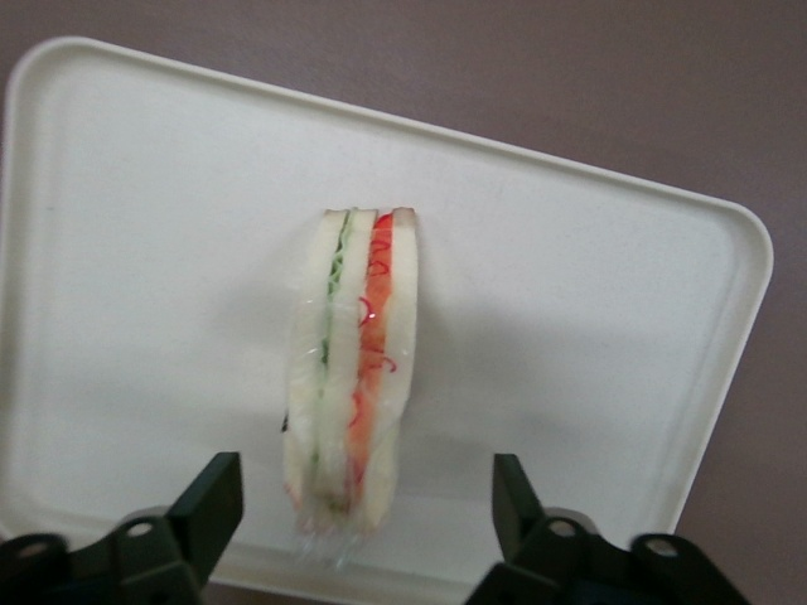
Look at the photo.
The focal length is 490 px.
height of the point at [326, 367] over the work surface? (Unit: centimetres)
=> 7.4 cm
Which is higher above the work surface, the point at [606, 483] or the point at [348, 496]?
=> the point at [348, 496]
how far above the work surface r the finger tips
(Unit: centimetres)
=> 10.3 cm
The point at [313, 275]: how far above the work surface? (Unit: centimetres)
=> 4.6 cm
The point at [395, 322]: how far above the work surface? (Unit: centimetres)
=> 5.9 cm
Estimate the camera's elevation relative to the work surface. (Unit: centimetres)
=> 25.3 cm
